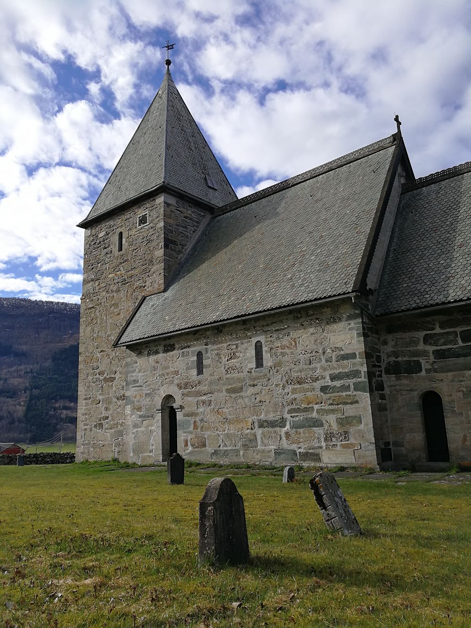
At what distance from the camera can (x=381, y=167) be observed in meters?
15.7

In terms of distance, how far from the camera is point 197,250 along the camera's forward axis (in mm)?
20078

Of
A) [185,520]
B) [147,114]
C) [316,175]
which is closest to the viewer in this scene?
[185,520]

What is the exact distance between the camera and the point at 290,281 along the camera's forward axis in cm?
1383

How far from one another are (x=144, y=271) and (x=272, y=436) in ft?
32.6

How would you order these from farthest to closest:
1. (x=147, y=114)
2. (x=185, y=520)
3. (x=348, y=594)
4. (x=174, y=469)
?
(x=147, y=114), (x=174, y=469), (x=185, y=520), (x=348, y=594)

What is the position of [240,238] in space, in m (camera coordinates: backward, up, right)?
(-18.31, 2.87, 0.19)

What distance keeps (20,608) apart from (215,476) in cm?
860

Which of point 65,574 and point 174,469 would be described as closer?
point 65,574

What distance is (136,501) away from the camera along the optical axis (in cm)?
805

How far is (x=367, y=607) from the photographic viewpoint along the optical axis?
11.3ft

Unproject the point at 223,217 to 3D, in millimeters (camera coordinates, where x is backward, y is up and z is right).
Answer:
(-21109, 4219, -525)

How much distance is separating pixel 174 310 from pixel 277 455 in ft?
21.5

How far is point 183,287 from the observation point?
18.1 m

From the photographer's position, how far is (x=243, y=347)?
1420cm

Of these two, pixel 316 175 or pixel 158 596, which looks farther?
pixel 316 175

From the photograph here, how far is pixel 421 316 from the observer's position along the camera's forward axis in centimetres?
1214

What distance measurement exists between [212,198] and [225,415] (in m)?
11.6

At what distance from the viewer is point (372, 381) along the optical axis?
11789mm

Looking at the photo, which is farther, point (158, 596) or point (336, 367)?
point (336, 367)

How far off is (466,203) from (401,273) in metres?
2.98

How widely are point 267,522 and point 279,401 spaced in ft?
23.1

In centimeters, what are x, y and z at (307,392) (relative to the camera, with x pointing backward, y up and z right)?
(-1252, -204, 186)
